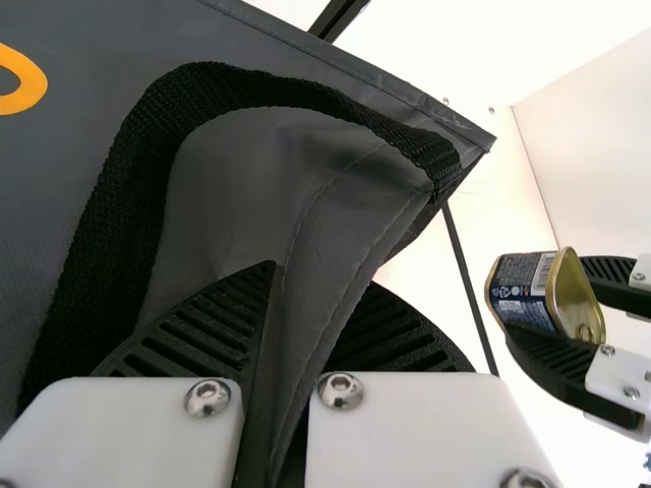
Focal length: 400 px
**From where the camera sits, does point (627, 53) lie nearer than point (511, 16)? Reply YES or NO.**
NO.

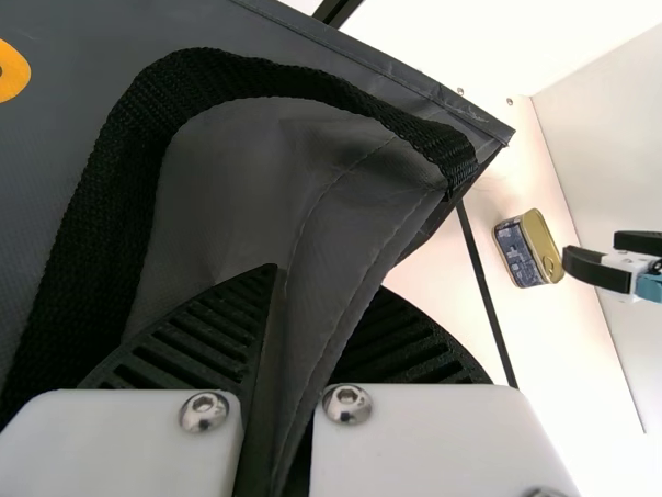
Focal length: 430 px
**From where the camera sits, does point (128, 32) lie nearer than the tin near (524, 251)? Reply YES or NO.**
YES.

